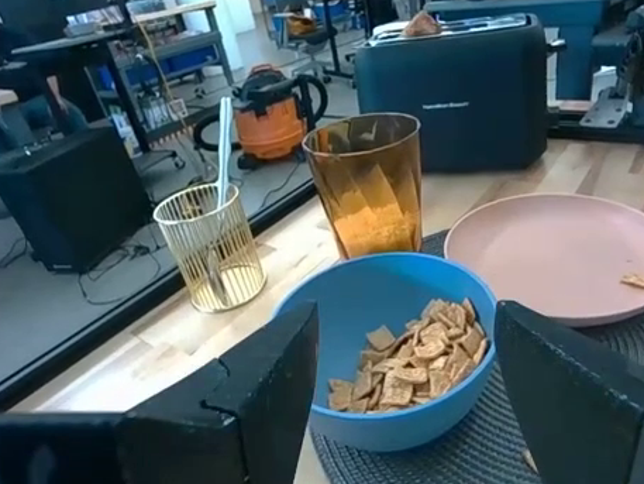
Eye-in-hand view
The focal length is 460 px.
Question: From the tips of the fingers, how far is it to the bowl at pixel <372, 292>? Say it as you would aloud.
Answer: Twenty-five centimetres.

